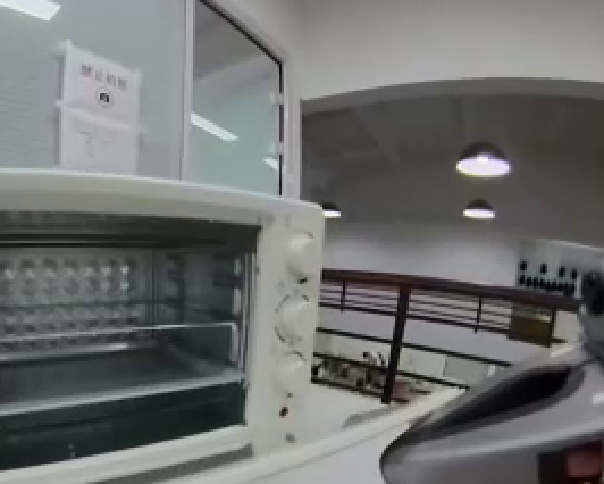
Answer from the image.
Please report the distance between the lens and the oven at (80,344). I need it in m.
Roughly 0.380 m from the viewpoint.

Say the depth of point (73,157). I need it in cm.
Roughly 94.6 cm from the viewpoint.

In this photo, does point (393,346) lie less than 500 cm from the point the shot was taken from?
Yes

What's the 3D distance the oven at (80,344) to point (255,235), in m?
Close to 0.289 m.

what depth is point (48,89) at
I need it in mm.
Depth: 879 mm.

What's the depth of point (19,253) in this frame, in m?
Approximately 0.342 m.

